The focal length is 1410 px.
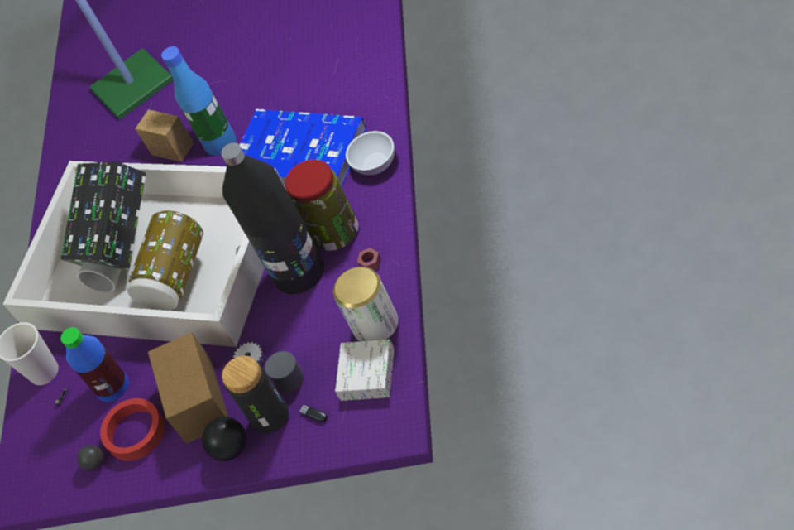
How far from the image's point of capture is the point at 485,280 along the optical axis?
3.304 metres

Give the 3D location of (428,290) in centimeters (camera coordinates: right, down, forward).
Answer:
(7.5, 6.0, 333.1)

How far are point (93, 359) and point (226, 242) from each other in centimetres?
32.9

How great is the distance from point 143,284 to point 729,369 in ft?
4.503

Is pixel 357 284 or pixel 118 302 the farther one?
pixel 118 302

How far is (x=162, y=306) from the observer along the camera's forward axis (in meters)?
2.261

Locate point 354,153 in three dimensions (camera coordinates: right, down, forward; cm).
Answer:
(-7.2, -18.8, 237.7)

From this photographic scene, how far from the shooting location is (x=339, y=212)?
223.1 centimetres

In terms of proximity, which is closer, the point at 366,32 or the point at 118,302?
the point at 118,302

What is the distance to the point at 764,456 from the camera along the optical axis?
2865 mm

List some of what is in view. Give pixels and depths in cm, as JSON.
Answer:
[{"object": "box", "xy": [165, 135], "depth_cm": 244.5}, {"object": "plug", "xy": [313, 413], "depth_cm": 210.8}]

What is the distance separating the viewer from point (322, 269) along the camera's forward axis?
2266 mm

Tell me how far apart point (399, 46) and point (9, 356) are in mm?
867

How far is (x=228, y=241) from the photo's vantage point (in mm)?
2361

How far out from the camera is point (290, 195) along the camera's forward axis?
7.217 ft

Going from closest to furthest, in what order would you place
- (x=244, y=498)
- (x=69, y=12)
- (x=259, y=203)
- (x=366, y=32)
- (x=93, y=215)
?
(x=259, y=203)
(x=93, y=215)
(x=366, y=32)
(x=69, y=12)
(x=244, y=498)

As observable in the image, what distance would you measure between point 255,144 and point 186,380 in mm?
504

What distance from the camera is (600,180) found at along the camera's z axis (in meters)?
3.385
